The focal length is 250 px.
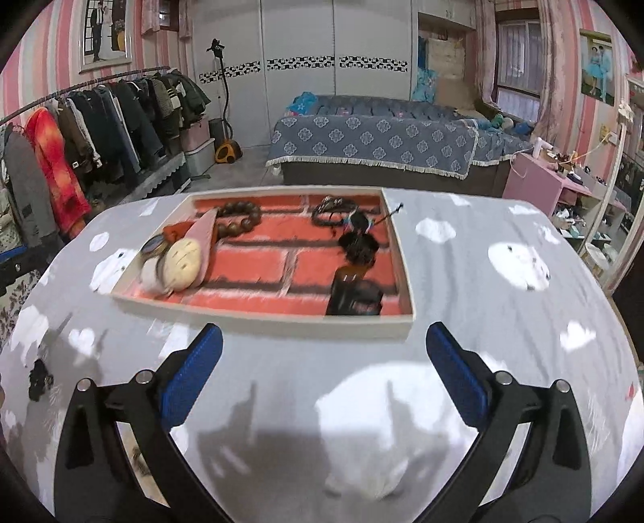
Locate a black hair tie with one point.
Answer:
[360,249]

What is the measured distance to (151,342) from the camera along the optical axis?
0.207 meters

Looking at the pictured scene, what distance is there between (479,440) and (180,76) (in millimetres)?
2773

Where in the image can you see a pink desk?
[539, 181]

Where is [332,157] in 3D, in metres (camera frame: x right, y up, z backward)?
(0.064, 0.588, -1.407)

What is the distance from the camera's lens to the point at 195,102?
6.071 feet

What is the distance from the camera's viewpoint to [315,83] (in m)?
2.692

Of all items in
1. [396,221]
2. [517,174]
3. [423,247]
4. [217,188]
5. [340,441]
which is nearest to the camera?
[340,441]

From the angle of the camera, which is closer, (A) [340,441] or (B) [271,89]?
(A) [340,441]

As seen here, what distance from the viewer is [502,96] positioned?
2075mm

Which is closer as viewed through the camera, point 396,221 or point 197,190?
point 396,221

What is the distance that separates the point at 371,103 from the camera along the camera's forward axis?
2600mm

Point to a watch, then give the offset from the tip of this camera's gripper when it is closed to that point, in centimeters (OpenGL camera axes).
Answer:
(155, 246), offset (-20.4, 4.9, -12.6)

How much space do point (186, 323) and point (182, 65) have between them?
368.8 centimetres

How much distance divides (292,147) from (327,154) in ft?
0.695

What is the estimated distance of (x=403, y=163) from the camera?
1.414 meters

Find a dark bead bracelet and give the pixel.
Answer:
(238,219)

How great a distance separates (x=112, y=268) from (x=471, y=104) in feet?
13.118

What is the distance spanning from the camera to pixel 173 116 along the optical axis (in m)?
1.614

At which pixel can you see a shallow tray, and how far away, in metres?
(258, 318), 0.195 metres

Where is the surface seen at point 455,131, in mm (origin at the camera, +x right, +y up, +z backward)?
(838, 778, -1253)

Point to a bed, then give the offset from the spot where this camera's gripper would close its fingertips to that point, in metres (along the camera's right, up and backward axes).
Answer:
(374,141), offset (0.314, 0.713, -1.209)

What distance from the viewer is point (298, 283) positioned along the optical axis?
267 millimetres
